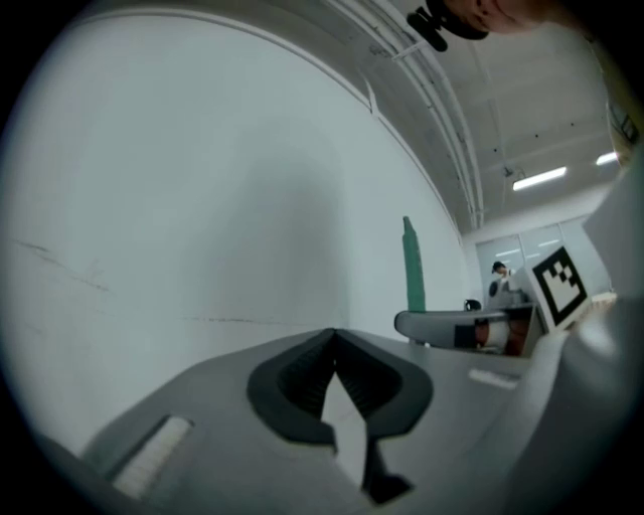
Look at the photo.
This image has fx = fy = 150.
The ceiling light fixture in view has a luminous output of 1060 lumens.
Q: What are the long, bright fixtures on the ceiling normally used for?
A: They are normally used to light the room.
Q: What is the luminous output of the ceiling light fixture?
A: 1060 lumens.
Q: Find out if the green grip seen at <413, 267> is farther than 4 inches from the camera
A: Yes
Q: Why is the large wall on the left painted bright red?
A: The wall is white, not red.
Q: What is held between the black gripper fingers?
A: A pale, pointed, blade-like object is between the black gripper fingers.
